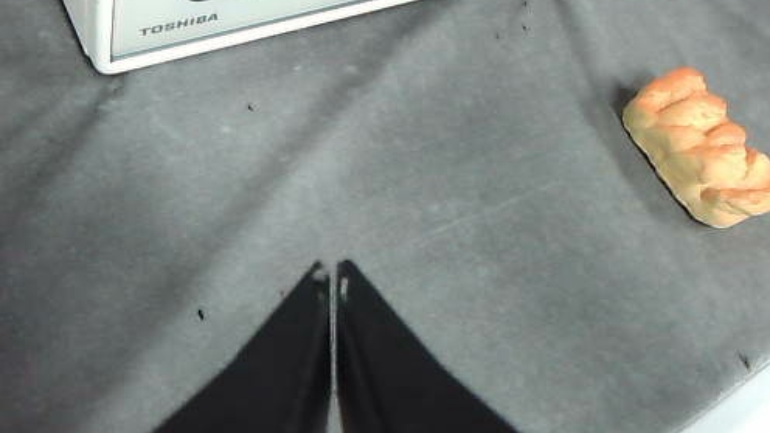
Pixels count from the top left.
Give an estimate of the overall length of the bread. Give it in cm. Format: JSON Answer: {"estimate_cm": 10.0}
